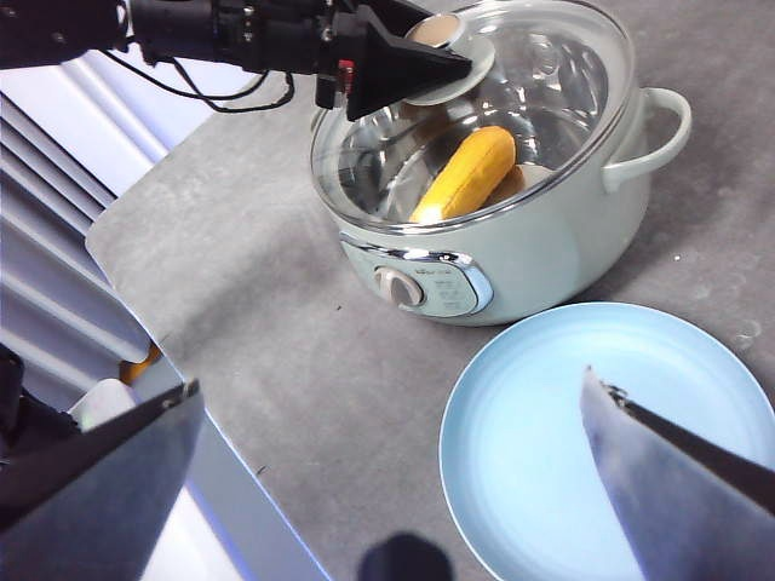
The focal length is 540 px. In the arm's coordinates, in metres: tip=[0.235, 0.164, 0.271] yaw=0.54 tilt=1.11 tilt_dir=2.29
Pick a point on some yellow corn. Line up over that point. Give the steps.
Yellow corn: at (466, 170)
Spot straight below the gripper: below the picture
Gap right in the picture ≈ 0.002 m
Gap up in the picture ≈ 0.286 m
Picture right, in the arm's axes = (cos(yaw), sin(yaw)) = (cos(0.54), sin(0.54)) = (0.858, 0.514)
Picture up, in the arm's axes = (-sin(yaw), cos(yaw)) = (-0.514, 0.858)
Move = gap right * picture right + gap up * picture up = 0.002 * (0.858, 0.514) + 0.286 * (-0.514, 0.858) = (-0.145, 0.246) m
Goal = tip + move = (0.235, 0.164) + (-0.145, 0.246) = (0.090, 0.410) m
Distance to move = sqrt((-0.145)^2 + 0.246^2) = 0.286 m
Lined up already (within 0.02 m)? 0.286 >= 0.02, so no
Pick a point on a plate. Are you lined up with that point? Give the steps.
Plate: at (545, 413)
Spot straight below the gripper: below the picture
Gap right in the picture ≈ 0.023 m
Gap up in the picture ≈ 0.113 m
Picture right, in the arm's axes = (cos(yaw), sin(yaw)) = (cos(0.54), sin(0.54)) = (0.858, 0.514)
Picture up, in the arm's axes = (-sin(yaw), cos(yaw)) = (-0.514, 0.858)
Move = gap right * picture right + gap up * picture up = 0.023 * (0.858, 0.514) + 0.113 * (-0.514, 0.858) = (-0.038, 0.109) m
Goal = tip + move = (0.235, 0.164) + (-0.038, 0.109) = (0.197, 0.273) m
Distance to move = sqrt((-0.038)^2 + 0.109^2) = 0.115 m
Lined up (within 0.02 m)? 0.115 >= 0.02, so no
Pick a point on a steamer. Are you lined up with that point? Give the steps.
Steamer: at (545, 242)
Spot straight below the gripper: below the picture
Gap right in the picture ≈ 0.048 m
Gap up in the picture ≈ 0.182 m
Picture right, in the arm's axes = (cos(yaw), sin(yaw)) = (cos(0.54), sin(0.54)) = (0.858, 0.514)
Picture up, in the arm's axes = (-sin(yaw), cos(yaw)) = (-0.514, 0.858)
Move = gap right * picture right + gap up * picture up = 0.048 * (0.858, 0.514) + 0.182 * (-0.514, 0.858) = (-0.052, 0.181) m
Goal = tip + move = (0.235, 0.164) + (-0.052, 0.181) = (0.183, 0.345) m
Distance to move = sqrt((-0.052)^2 + 0.181^2) = 0.188 m
Lined up (within 0.02 m)? 0.188 >= 0.02, so no
